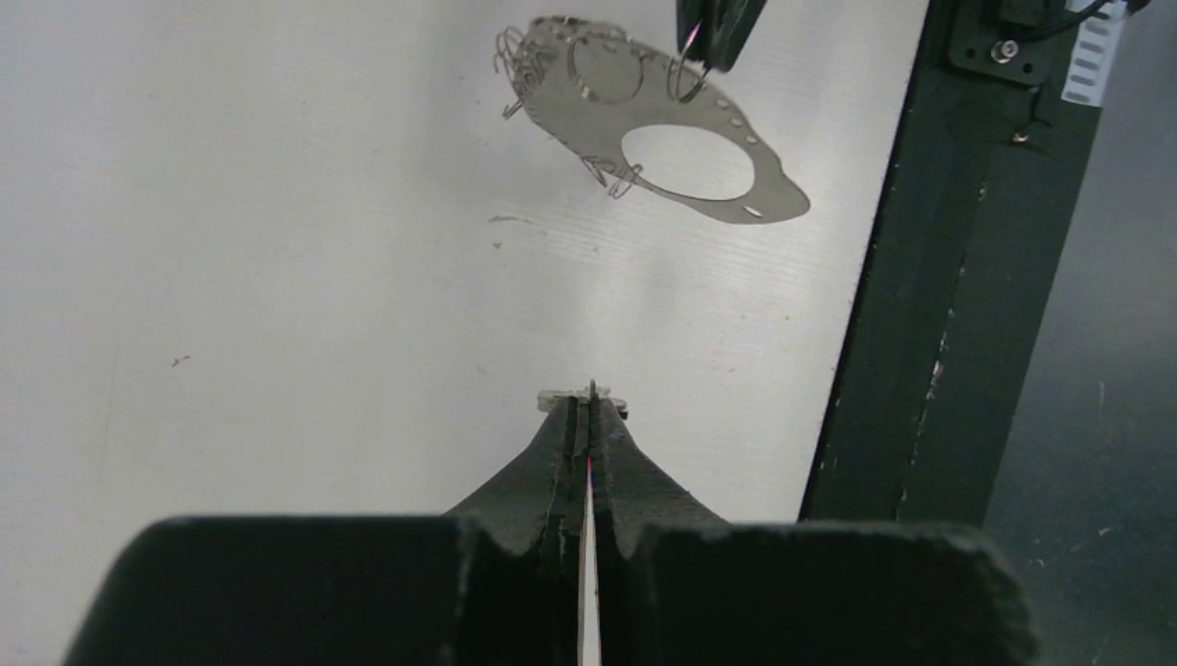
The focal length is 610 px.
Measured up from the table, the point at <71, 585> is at 0 millimeters.
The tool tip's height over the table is 237 millimeters.
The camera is 382 millimeters above the table.
